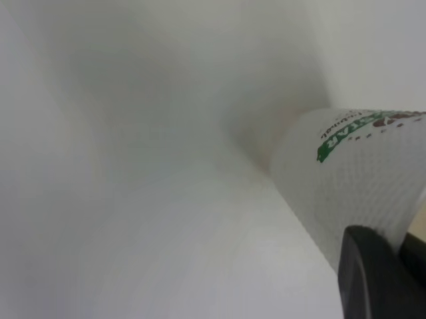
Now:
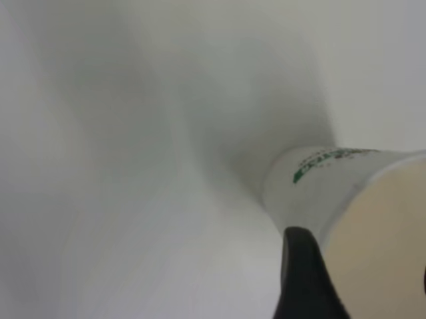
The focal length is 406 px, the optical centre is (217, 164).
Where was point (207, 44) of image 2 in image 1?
[206, 21]
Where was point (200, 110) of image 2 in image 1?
[204, 91]
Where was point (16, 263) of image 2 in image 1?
[28, 260]
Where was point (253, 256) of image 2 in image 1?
[270, 239]
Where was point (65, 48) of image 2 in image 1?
[59, 35]
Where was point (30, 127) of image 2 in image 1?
[30, 120]
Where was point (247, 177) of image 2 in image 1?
[258, 158]
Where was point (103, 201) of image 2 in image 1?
[111, 192]
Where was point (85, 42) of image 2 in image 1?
[79, 28]
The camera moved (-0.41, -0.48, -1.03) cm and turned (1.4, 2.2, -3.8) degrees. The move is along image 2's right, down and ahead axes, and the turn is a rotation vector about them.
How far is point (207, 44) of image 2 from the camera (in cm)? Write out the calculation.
In image 1: (206, 21)
Lens distortion: small
With the camera's turn undone = (206, 21) rotated by (-1.4, -2.2, 3.8) degrees = (200, 31)
Disparity in y = 31 - 44 = -13 px
Pixels from centre = 31 - 164 = -133 px
Depth = (focal length × move down - pixels from centre × move ahead) / disparity = (406 × (-0.48) - (-133) × (-1.03)) / (-13) = (-194.88 - 136.99) / (-13) = -331.87 / (-13) = 25.5 cm
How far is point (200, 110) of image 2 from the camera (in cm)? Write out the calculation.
In image 1: (204, 91)
Lens distortion: small
With the camera's turn undone = (204, 91) rotated by (-1.4, -2.2, 3.8) degrees = (193, 100)
Disparity in y = 100 - 110 = -10 px
Pixels from centre = 100 - 164 = -64 px
Depth = (focal length × move down - pixels from centre × move ahead) / disparity = (406 × (-0.48) - (-64) × (-1.03)) / (-10) = (-194.88 - 65.92) / (-10) = -260.8 / (-10) = 26.1 cm
